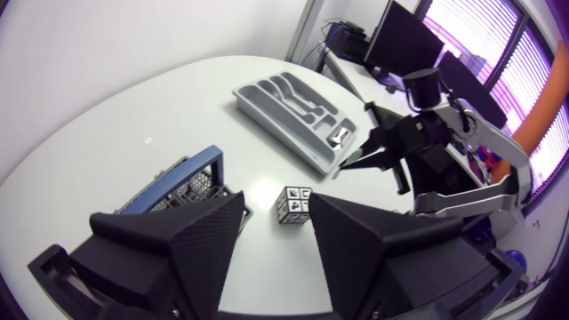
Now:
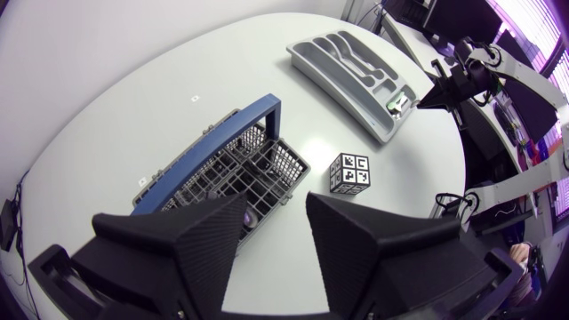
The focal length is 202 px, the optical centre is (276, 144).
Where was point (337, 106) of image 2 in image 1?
[280, 144]
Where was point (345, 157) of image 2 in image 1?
[289, 190]
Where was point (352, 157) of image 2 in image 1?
[296, 189]
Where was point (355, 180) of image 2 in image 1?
[301, 209]
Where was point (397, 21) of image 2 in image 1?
[340, 58]
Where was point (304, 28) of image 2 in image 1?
[249, 70]
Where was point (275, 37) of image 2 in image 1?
[221, 81]
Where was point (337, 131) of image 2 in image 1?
[281, 167]
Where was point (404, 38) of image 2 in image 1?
[346, 74]
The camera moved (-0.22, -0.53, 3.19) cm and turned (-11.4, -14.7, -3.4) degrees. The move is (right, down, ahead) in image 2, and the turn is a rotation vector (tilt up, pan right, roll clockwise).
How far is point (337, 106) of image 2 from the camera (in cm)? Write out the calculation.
Match in image 1: (280, 144)
Lens distortion: small
With the camera's turn undone = (280, 144) rotated by (11.4, 14.7, 3.4) degrees = (335, 104)
Parallax in x = 335 - 337 = -2 px, too small to triangulate
Depth by eye ≈ 49.3 cm
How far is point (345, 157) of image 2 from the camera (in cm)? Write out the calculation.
Match in image 1: (289, 190)
Lens distortion: small
With the camera's turn undone = (289, 190) rotated by (11.4, 14.7, 3.4) degrees = (341, 152)
Parallax in y = 152 - 157 = -5 px, too small to triangulate
Depth by eye ≈ 35.5 cm
